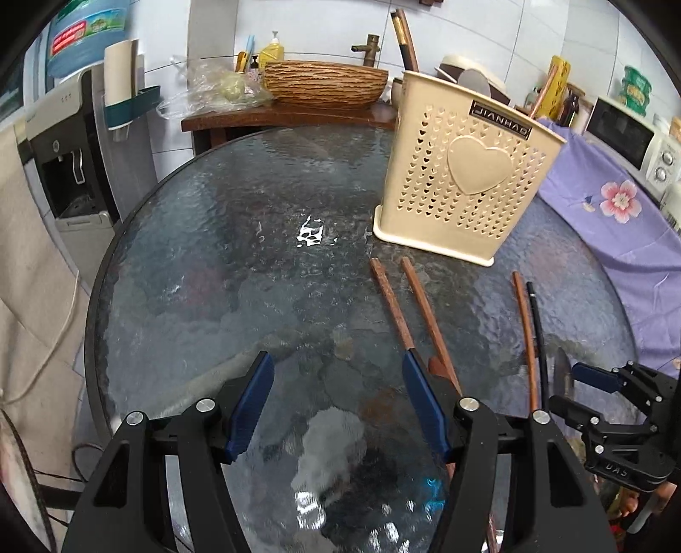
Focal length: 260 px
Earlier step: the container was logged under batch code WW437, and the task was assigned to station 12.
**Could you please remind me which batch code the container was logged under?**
The container was logged under batch code WW437.

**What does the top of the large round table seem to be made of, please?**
It seems to be made of textured glass.

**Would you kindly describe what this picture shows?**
A round table holds a cream perforated container and several chopsticks, with black gripper jaws in the foreground and a water dispenser, a basket and a microwave in the background.

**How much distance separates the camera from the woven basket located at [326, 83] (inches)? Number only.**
20.7

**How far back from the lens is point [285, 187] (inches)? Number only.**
11.6

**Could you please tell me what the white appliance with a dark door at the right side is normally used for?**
It looks like a microwave oven, which is normally used for heating food.

